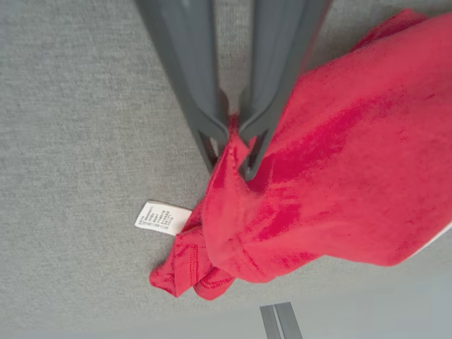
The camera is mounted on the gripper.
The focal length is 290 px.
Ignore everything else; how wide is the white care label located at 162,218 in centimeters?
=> 3.1 centimetres.
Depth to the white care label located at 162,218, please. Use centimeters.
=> 19.6 centimetres.
